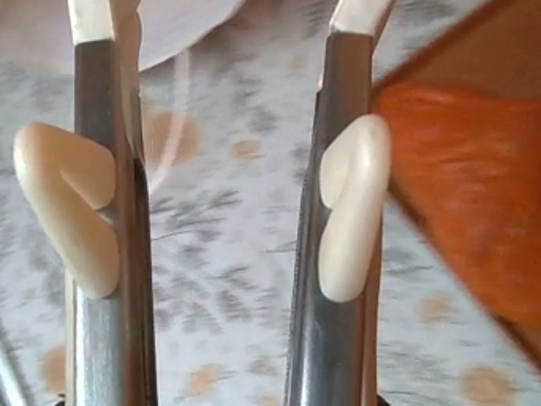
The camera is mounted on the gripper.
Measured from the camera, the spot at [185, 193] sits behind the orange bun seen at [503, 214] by 88mm.
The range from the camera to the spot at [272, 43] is 406mm.
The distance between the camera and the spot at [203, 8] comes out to 382mm.
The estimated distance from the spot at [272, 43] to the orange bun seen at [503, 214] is 189mm.
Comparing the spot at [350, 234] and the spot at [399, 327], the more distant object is the spot at [399, 327].
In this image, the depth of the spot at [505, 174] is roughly 296mm.
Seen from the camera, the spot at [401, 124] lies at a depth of 332mm.
